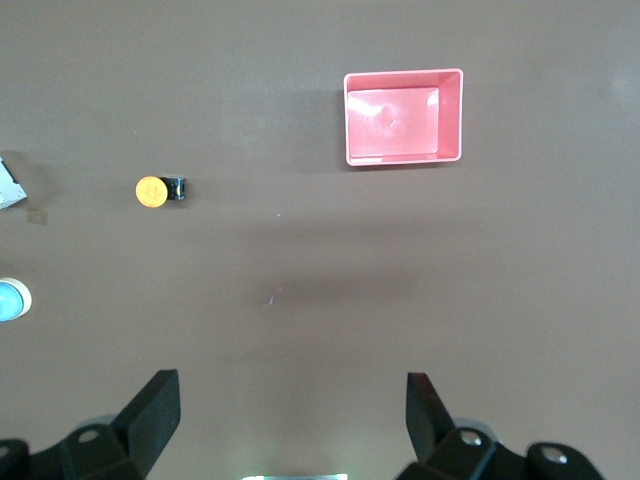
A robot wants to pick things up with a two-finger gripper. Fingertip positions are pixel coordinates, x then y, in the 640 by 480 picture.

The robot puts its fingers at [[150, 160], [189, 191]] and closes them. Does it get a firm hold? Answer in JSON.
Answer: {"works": false, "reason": "slips"}

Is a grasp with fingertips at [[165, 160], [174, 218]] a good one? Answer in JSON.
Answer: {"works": true}

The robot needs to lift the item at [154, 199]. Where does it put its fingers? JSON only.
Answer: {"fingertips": [[154, 163], [160, 216]]}

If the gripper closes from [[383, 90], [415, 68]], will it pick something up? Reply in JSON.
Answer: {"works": false, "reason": "slips"}

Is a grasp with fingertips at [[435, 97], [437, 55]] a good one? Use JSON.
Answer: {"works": true}

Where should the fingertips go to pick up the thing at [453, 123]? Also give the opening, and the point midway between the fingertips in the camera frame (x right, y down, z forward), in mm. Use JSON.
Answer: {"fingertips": [[398, 67], [398, 90]], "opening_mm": 27, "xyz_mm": [97, -209, 495]}

